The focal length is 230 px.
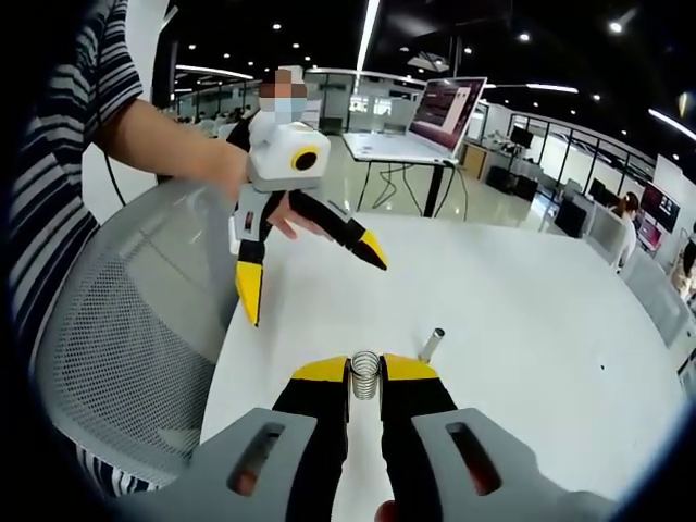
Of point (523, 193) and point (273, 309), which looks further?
point (523, 193)

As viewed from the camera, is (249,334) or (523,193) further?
(523,193)

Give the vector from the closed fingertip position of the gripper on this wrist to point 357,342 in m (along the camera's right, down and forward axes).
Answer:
(-0.002, 0.035, 0.132)

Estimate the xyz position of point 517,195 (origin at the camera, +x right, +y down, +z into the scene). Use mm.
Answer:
(3218, -1262, 3669)

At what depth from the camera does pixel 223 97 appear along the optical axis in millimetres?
3519

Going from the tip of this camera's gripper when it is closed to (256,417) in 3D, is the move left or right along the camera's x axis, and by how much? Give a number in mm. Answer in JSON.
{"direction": "left", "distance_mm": 34}

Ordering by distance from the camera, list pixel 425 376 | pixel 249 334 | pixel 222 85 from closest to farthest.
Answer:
pixel 425 376, pixel 249 334, pixel 222 85

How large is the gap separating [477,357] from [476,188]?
13.641ft

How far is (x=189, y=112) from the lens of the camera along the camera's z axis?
3.40 metres

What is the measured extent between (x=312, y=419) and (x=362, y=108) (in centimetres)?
541.7

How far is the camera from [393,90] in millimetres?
4058

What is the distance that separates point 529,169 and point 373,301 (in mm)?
5158

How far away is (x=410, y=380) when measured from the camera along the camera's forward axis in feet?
0.27

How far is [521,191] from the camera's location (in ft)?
11.80

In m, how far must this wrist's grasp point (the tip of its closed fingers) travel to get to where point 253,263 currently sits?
0.11

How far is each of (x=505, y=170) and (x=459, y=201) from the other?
1857 mm

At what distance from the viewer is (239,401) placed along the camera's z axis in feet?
0.58

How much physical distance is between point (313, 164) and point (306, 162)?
1.0 centimetres

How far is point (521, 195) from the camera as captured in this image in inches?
143.03

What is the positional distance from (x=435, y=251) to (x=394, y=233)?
0.09m

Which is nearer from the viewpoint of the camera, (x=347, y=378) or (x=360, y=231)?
(x=347, y=378)

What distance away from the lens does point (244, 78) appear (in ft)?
11.14

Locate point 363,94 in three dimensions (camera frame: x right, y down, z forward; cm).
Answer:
(17.8, -360.9, 414.5)

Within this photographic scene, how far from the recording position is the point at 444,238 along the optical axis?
0.48 metres

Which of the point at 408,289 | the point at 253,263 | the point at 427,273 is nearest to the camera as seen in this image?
the point at 253,263

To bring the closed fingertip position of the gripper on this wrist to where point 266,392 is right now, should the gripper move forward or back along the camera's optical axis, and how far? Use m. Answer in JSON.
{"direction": "forward", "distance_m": 0.066}

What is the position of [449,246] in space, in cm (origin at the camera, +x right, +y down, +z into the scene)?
(19.7, -2.5, 45.6)
